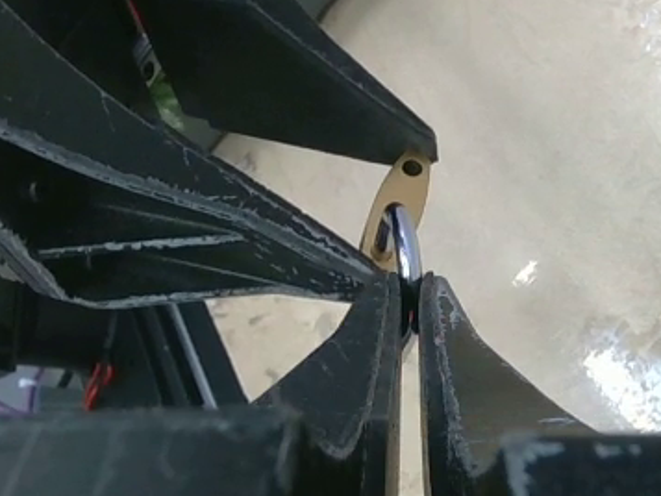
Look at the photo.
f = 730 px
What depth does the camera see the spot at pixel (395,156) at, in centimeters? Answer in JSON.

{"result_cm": 19.5}

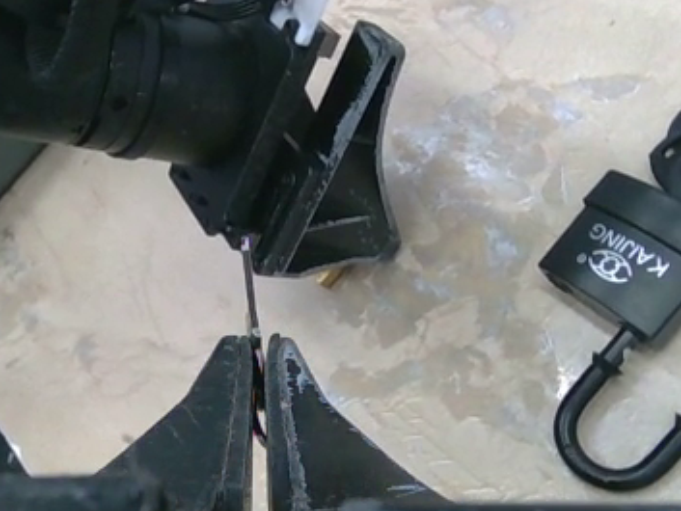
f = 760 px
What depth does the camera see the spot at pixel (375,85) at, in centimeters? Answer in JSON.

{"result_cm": 26.4}

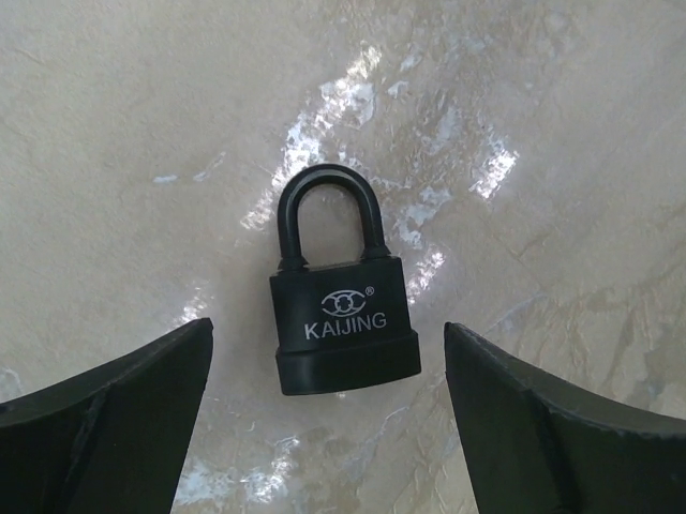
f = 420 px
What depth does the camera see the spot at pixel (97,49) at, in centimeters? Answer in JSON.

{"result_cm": 16.5}

